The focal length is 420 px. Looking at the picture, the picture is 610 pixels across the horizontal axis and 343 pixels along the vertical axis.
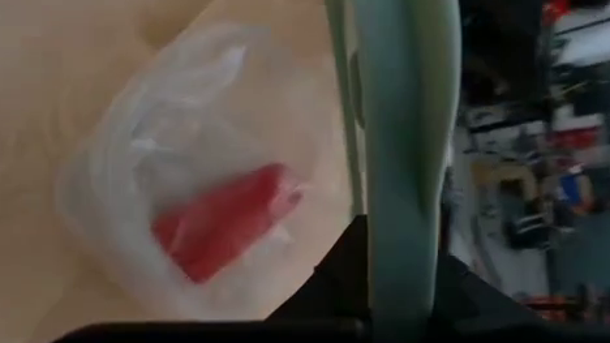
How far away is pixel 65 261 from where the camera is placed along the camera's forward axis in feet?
0.694

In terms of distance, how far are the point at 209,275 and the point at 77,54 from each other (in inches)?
5.73

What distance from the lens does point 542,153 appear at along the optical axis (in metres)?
4.010

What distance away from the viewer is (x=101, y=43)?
0.802 feet

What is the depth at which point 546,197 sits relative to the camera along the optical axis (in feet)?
13.028

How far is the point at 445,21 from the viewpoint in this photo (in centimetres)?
6.4

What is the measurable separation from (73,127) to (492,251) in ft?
14.780

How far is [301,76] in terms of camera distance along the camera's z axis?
42.0 cm

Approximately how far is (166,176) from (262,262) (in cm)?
10.6

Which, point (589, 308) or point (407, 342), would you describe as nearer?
point (407, 342)

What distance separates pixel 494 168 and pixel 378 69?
4.570 metres

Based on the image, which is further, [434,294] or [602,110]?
[602,110]

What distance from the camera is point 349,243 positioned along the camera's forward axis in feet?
0.277

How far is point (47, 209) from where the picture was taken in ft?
0.684

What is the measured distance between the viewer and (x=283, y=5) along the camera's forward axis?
41.4 centimetres

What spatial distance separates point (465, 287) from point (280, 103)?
13.00 inches

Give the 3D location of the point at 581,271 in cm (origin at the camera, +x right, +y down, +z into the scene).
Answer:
(257.2, 93.5, 373.4)

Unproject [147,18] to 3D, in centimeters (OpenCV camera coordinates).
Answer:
(-10.0, -9.8, 27.4)

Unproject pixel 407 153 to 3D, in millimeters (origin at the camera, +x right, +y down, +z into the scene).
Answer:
(16, -3, 66)

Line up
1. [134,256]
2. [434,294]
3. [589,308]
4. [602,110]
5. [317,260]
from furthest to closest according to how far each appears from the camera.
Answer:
[602,110], [589,308], [317,260], [134,256], [434,294]

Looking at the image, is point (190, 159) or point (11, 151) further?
point (190, 159)

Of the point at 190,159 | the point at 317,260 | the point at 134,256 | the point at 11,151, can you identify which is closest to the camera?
the point at 11,151

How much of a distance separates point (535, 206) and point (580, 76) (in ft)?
4.413
